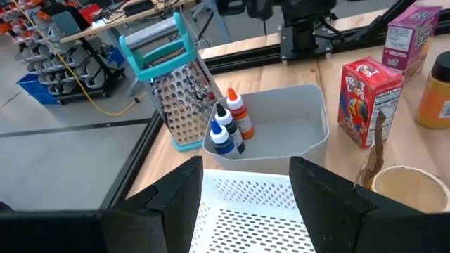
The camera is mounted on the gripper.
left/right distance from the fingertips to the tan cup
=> right: 16.6 centimetres
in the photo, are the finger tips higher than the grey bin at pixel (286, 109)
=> no
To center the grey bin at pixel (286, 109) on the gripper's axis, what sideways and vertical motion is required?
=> right: 10.5 centimetres, down: 6.2 centimetres
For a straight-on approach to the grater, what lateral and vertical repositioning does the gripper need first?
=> left: 10.6 centimetres, up: 1.6 centimetres
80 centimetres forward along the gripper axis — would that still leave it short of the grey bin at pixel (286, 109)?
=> no
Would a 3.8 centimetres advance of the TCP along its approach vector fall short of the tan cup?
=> yes
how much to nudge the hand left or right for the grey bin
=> right: 10.5 centimetres
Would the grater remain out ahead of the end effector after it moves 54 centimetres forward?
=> no
